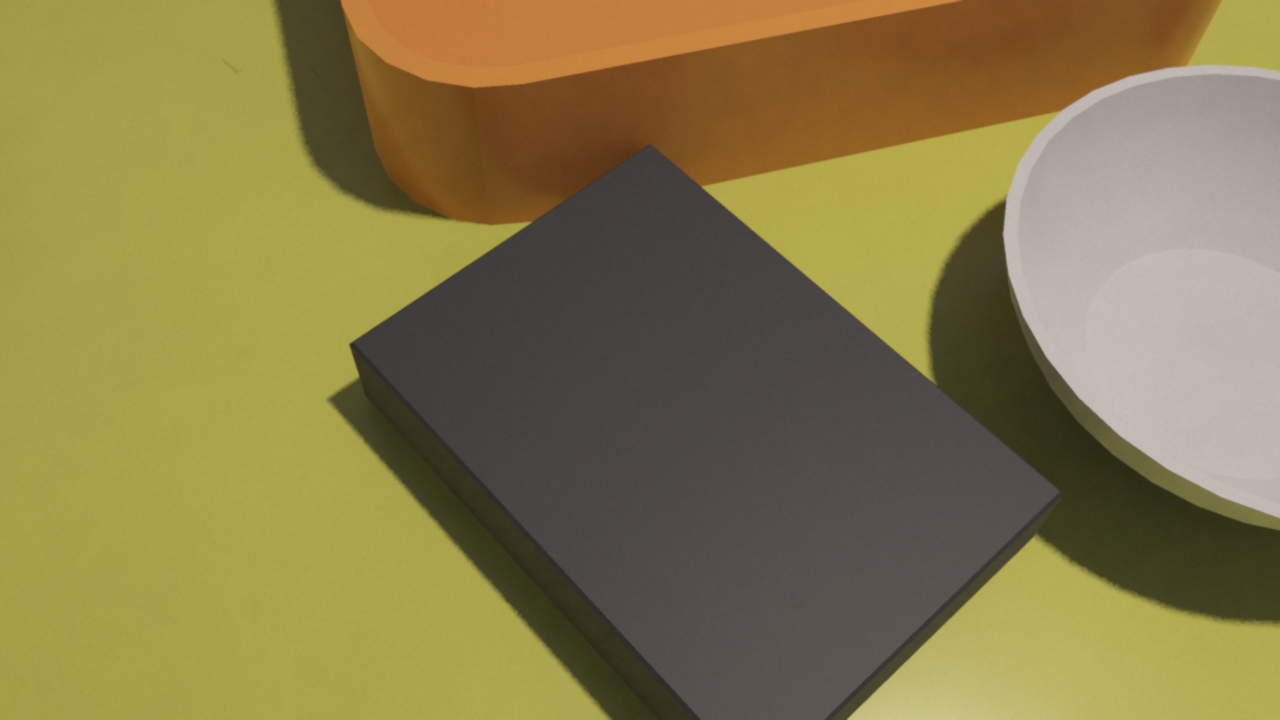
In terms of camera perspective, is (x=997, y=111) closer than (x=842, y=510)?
No

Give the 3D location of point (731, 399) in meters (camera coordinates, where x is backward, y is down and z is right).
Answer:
(-0.264, 0.008, 0.019)

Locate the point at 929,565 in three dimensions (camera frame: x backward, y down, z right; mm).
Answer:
(-245, 41, 57)

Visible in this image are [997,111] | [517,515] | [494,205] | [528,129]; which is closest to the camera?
[517,515]

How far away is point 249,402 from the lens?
0.946 ft

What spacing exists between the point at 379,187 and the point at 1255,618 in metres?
0.231

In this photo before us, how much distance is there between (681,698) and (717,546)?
0.031m

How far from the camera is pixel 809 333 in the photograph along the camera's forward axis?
0.898 feet

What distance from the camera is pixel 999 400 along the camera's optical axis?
29.4cm

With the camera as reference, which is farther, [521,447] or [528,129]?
[528,129]

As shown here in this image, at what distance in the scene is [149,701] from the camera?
9.87 inches

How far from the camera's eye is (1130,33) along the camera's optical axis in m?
0.324

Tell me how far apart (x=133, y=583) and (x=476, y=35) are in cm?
17.5

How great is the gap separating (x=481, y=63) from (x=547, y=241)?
3.29 inches

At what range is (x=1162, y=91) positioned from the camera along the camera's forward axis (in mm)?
299

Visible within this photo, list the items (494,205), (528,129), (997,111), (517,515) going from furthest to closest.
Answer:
(997,111), (494,205), (528,129), (517,515)

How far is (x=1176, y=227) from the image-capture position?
31.3 cm

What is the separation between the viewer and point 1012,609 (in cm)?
26.6

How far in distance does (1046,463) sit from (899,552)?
5.9 cm

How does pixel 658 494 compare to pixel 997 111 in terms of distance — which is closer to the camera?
pixel 658 494

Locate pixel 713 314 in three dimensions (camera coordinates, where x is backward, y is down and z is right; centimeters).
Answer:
(-27.6, -1.0, 1.6)

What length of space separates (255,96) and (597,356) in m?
0.139

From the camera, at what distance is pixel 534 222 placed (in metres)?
0.289
